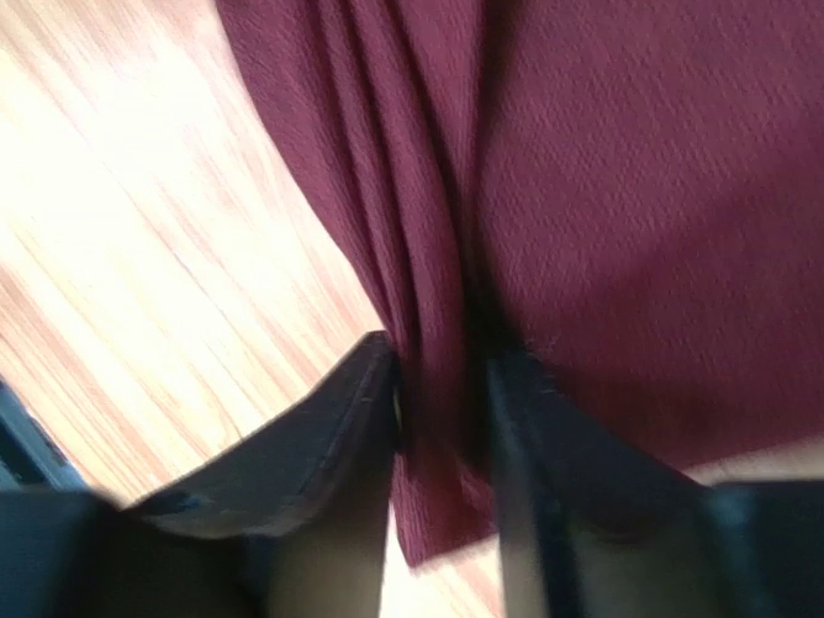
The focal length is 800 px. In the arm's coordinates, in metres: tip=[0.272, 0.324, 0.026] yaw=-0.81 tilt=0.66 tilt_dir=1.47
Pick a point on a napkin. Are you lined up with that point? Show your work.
Napkin: pixel (819, 94)
Spot straight below the gripper: (445, 349)
Offset right in the picture ≈ 0.057 m
Offset up in the picture ≈ 0.051 m
Picture right, in the arm's axes = (cos(yaw), sin(yaw)) = (cos(-0.81), sin(-0.81)) = (0.689, -0.724)
Picture up, in the arm's axes = (-sin(yaw), cos(yaw)) = (0.724, 0.689)
Move = offset right · picture right + offset up · picture up = 0.057 · (0.689, -0.724) + 0.051 · (0.724, 0.689) = (0.076, -0.006) m
Goal = tip + move = (0.272, 0.324) + (0.076, -0.006) = (0.348, 0.318) m
Distance to move = √(0.076² + (-0.006)²) = 0.076 m
Lined up (within 0.02 m)? 0.076 ≥ 0.02, so no
